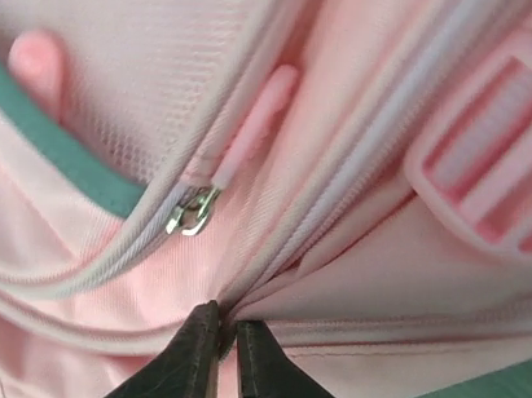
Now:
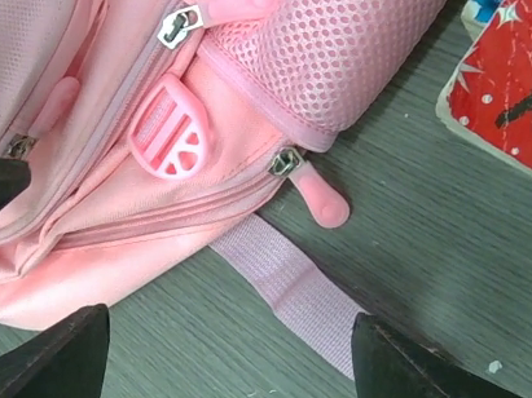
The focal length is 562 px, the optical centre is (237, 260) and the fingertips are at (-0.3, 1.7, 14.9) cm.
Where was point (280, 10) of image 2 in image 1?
out of view
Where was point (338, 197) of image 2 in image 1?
out of view
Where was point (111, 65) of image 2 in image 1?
[379, 26]
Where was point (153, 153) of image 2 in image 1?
[485, 204]
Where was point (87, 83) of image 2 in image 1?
[314, 71]
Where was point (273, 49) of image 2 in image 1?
out of view
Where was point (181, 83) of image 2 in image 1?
out of view
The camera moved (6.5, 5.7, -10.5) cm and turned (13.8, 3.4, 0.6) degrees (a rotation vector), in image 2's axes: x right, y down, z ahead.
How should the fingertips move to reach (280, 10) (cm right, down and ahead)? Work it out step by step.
Same point in image 1: out of view, so can't triangulate
Depth by eye ≈ 18.6 cm
Right of the camera = (x - centre x) × depth / focal length = (280 - 237) × 18.6 / 562 = 1.4 cm
Down from the camera = (y - centre y) × depth / focal length = (10 - 260) × 18.6 / 562 = -8.3 cm
Offset = (right, down, depth) - fingertips = (1.4, -8.3, 18.6) - (-0.3, 1.7, 14.9) = (1.7, -10.0, 3.7) cm
Between the fingers? no
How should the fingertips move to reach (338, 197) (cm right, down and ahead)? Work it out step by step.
Same point in image 1: out of view, so can't triangulate
Depth by eye ≈ 21.6 cm
Right of the camera = (x - centre x) × depth / focal length = (338 - 237) × 21.6 / 562 = 3.9 cm
Down from the camera = (y - centre y) × depth / focal length = (197 - 260) × 21.6 / 562 = -2.4 cm
Offset = (right, down, depth) - fingertips = (3.9, -2.4, 21.6) - (-0.3, 1.7, 14.9) = (4.2, -4.1, 6.7) cm
Between the fingers? no
